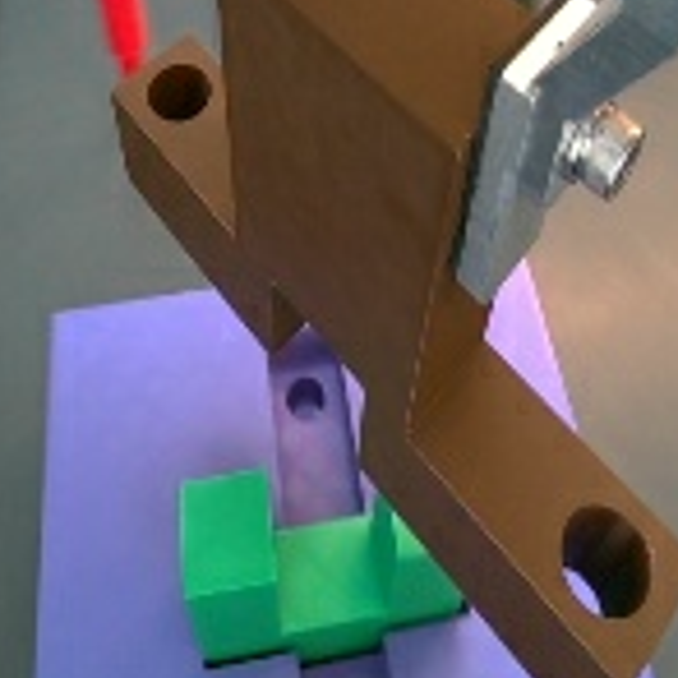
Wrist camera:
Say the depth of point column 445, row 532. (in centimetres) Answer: around 19.3 cm
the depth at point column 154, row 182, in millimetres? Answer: around 239 mm
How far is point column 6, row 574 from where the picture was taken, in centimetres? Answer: around 34.1 cm
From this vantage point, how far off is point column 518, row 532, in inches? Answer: around 6.9 in
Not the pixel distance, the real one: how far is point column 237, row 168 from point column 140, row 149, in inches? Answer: around 2.5 in
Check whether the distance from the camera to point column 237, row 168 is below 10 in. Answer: yes
